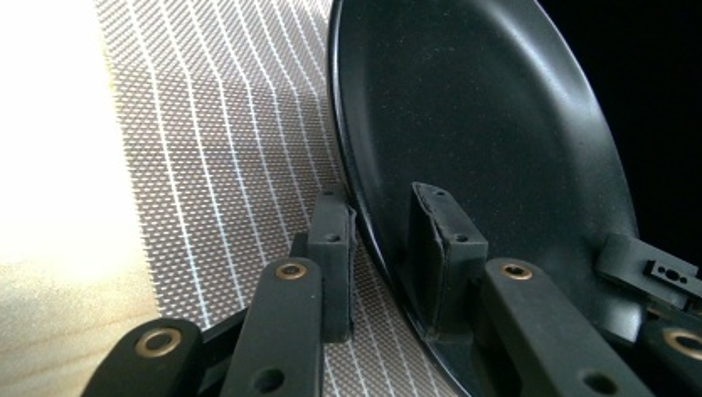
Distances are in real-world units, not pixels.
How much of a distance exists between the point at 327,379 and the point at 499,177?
12.7 cm

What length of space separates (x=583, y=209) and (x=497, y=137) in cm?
6.8

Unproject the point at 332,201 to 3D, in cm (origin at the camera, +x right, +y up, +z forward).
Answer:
(-0.5, -0.1, 9.6)

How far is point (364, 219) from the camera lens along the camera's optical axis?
94 mm

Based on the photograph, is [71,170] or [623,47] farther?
[623,47]

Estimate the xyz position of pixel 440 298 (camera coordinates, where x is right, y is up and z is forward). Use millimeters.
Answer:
(19, -22, 79)

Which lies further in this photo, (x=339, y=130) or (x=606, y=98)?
(x=606, y=98)

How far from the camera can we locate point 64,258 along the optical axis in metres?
0.100

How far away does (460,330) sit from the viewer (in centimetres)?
8.0

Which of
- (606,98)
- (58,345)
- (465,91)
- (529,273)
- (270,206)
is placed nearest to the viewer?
(529,273)

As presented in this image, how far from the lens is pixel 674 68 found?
200mm

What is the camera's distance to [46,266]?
0.097 metres

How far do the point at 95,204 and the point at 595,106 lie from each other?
0.859 feet

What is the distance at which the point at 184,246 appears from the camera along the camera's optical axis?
123 millimetres

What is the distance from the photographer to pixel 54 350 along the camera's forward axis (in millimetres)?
91

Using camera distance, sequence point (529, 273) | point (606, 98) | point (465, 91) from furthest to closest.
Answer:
point (606, 98), point (465, 91), point (529, 273)

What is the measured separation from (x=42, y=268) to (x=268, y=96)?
115 millimetres

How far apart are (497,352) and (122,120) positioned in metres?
0.135

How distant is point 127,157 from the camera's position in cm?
12.2

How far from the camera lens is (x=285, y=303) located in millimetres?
62

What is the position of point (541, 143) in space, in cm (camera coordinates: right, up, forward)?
(10.9, 3.1, 20.8)

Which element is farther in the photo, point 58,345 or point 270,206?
point 270,206

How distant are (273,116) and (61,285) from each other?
0.108m
